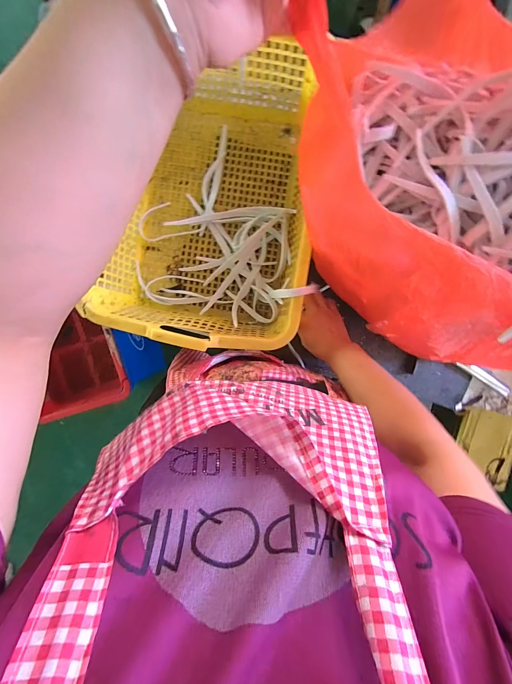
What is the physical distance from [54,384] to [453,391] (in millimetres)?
1026

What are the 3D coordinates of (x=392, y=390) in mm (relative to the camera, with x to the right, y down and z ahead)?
(186, 66, 384)

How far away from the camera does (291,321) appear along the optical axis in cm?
44.7

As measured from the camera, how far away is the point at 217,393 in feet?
0.717

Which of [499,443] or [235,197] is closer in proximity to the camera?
[235,197]

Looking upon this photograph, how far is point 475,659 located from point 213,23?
0.342 m

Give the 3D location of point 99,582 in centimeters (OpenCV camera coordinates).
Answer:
(-7.5, 11.5, 13.6)

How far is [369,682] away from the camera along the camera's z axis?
12.5 cm

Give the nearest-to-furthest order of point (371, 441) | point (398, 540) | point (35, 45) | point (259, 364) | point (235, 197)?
point (35, 45) → point (398, 540) → point (371, 441) → point (259, 364) → point (235, 197)

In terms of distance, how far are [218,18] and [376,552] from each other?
29.8cm

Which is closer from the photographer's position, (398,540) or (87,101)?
(87,101)

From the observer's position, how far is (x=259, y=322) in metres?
0.556

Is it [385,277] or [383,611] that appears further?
[385,277]

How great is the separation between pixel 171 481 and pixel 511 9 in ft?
5.947

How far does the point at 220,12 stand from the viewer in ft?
0.481

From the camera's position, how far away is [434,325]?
36.7 cm

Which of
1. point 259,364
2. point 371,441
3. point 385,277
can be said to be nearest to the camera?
point 371,441

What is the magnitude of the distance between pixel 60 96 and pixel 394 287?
345 millimetres

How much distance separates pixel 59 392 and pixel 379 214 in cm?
94.2

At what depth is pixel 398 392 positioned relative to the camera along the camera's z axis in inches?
14.99

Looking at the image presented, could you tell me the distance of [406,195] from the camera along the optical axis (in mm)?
387

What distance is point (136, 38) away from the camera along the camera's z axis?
135 mm

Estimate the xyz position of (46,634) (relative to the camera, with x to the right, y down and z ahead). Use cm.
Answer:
(-8.7, 12.2, 11.8)
